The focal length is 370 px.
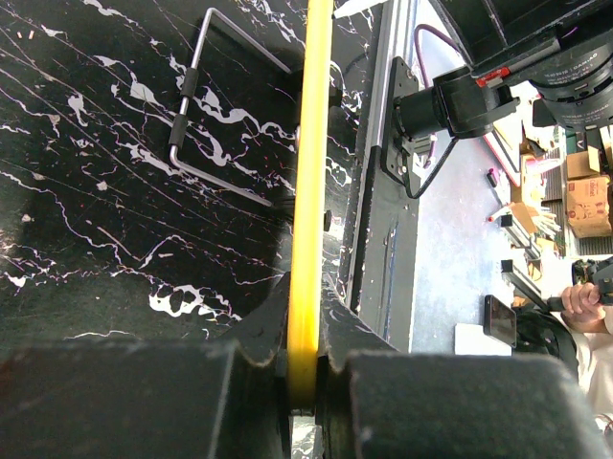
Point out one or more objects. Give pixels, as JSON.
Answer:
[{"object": "bent metal wire stand", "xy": [180, 128]}]

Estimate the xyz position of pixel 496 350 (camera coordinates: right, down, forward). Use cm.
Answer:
(38.0, 23.7, 74.5)

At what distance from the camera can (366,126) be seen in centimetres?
50.0

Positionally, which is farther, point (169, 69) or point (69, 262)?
point (169, 69)

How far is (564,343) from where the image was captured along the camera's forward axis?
3.317ft

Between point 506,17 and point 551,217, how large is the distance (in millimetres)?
3606

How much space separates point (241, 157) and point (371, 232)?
0.206m

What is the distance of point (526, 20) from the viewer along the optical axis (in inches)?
8.92

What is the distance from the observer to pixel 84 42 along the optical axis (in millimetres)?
253

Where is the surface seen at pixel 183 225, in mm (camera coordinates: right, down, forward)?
(-98, -6, 292)

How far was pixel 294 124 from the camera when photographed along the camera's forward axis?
1.300 ft

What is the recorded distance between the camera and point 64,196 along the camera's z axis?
0.235 meters

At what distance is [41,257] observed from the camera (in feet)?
0.732

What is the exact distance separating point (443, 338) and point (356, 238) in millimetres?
260

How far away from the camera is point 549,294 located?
3.308 feet

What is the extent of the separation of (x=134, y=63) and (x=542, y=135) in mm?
3171

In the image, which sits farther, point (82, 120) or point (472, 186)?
point (472, 186)
